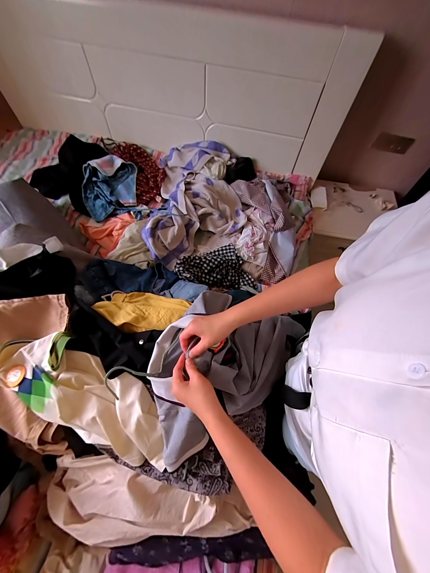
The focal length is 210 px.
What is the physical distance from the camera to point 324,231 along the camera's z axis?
3.527 feet

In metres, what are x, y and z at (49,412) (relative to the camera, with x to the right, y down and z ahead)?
(-0.406, 0.311, 0.520)

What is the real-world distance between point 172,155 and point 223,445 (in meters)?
1.22

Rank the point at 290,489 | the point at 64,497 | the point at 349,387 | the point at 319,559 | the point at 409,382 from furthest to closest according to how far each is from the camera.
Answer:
the point at 64,497 > the point at 290,489 > the point at 319,559 > the point at 349,387 > the point at 409,382

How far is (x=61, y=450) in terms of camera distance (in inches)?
20.81

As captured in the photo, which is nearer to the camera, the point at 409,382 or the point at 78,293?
the point at 409,382

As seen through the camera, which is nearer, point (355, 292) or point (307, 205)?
point (355, 292)

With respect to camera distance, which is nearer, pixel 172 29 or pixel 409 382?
pixel 409 382

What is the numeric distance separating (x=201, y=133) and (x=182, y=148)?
0.13 m

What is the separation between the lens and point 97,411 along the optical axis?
1.631 feet

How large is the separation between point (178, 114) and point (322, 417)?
1.29 m

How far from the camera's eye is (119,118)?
1.13 m

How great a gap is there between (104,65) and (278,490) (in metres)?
1.56

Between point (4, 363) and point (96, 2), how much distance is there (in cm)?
136.7

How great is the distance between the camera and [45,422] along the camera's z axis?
0.53 m

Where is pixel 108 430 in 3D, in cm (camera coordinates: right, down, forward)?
(-24.9, 33.5, 49.3)

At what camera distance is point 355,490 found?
6.60 inches

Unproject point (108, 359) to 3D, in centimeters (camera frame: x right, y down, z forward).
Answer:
(-27.4, 18.8, 54.2)

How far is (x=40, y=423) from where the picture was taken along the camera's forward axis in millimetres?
525

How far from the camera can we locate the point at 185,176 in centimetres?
108.0

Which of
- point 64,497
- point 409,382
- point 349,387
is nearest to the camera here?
point 409,382

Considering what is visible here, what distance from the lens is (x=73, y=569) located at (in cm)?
49.5

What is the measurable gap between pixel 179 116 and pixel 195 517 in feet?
4.79
